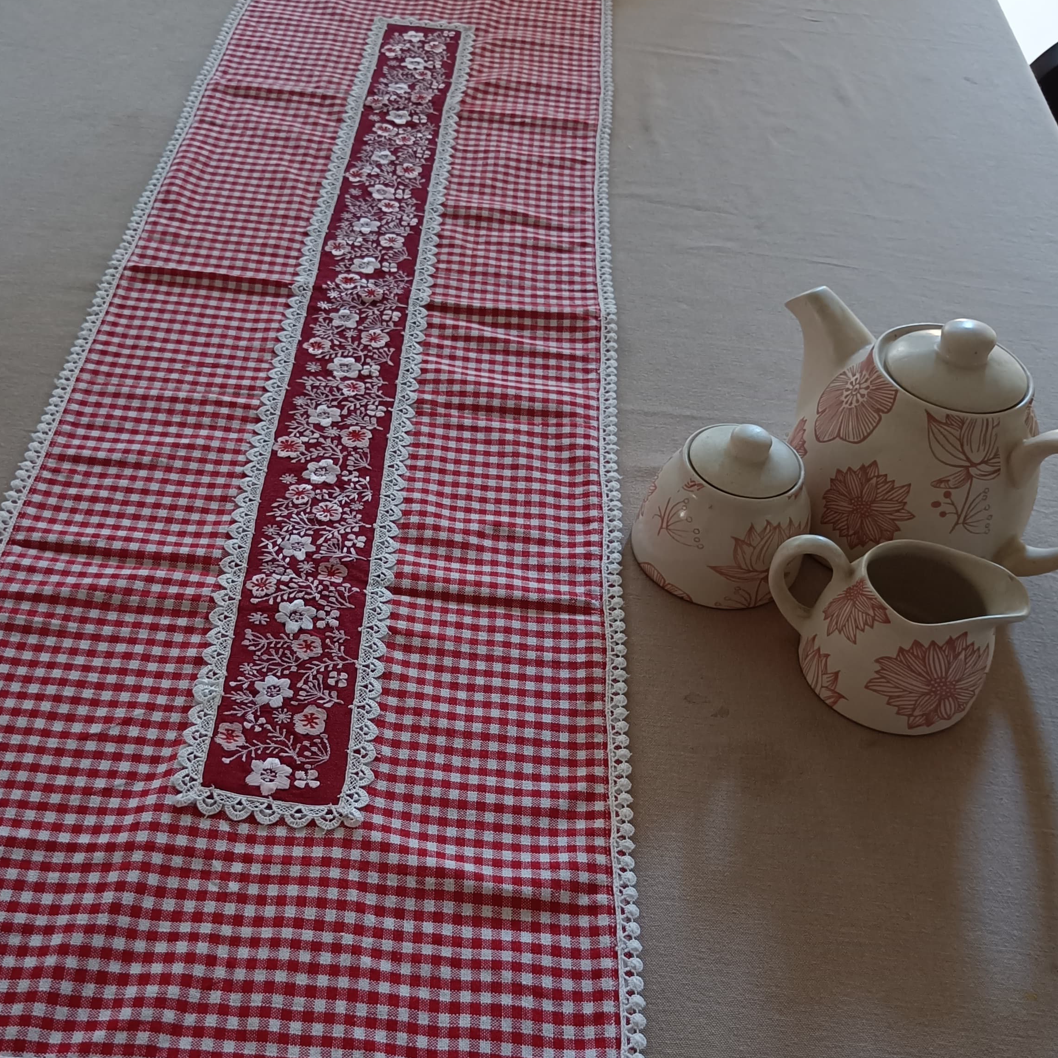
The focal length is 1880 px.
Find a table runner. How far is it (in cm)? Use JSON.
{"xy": [303, 604], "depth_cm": 113.8}
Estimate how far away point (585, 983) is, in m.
0.972
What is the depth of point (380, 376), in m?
1.311
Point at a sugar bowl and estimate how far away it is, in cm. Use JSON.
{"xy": [722, 517], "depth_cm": 112.2}
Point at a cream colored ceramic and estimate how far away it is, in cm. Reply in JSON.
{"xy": [897, 630], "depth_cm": 105.2}
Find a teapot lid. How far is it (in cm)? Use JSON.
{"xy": [956, 366], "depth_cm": 106.3}
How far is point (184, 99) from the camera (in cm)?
159.1
